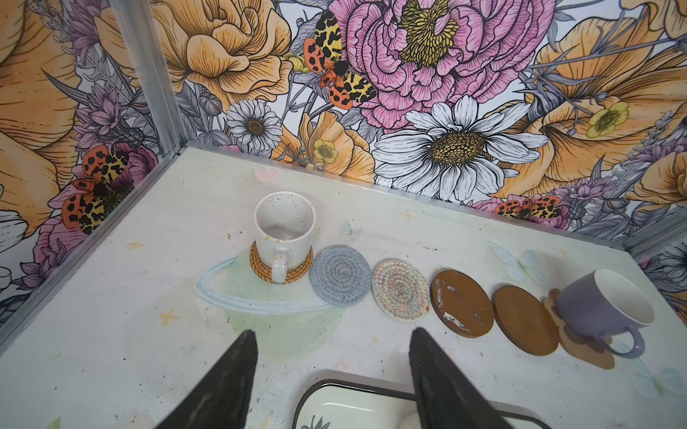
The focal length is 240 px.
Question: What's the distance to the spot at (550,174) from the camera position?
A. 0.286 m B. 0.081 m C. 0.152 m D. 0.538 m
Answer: D.

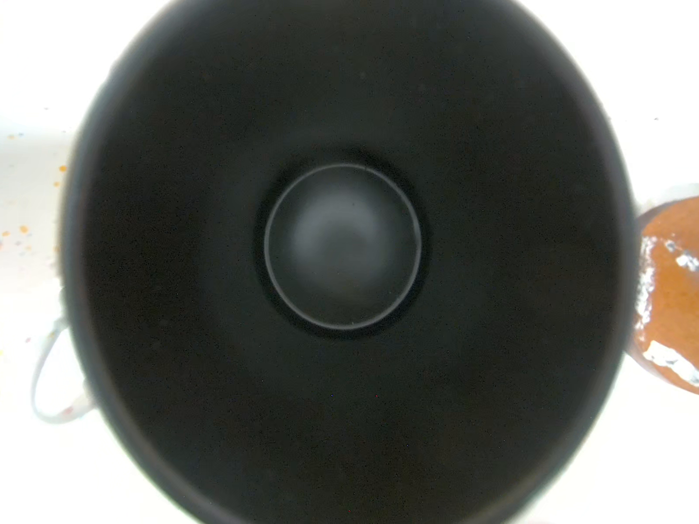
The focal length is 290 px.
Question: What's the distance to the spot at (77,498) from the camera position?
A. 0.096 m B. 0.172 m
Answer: B.

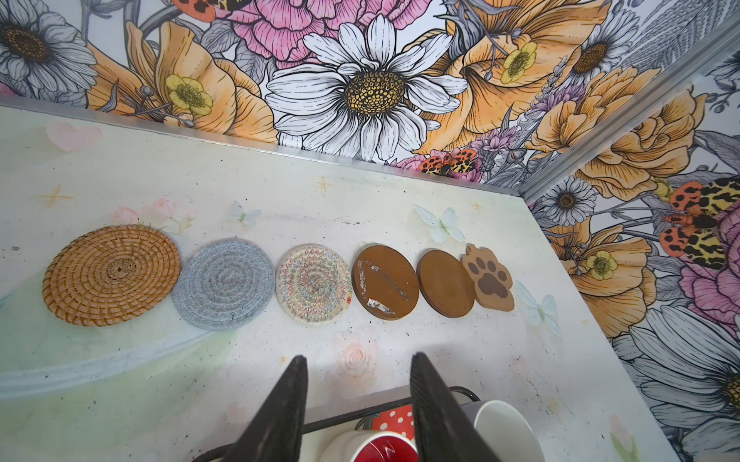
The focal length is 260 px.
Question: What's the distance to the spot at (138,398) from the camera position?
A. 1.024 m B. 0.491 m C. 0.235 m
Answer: C.

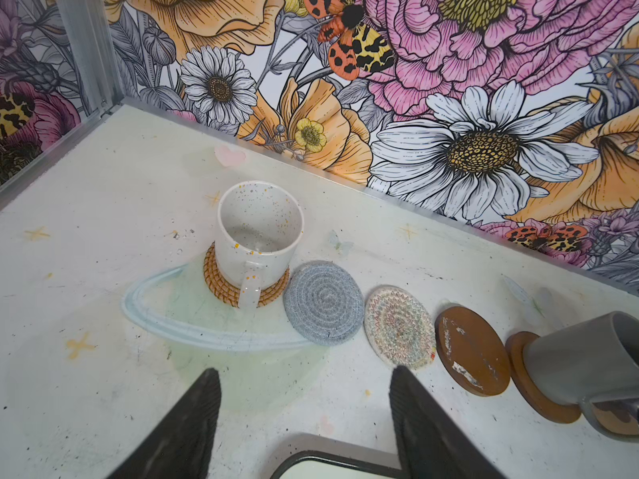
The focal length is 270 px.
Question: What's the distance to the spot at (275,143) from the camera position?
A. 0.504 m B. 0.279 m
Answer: A.

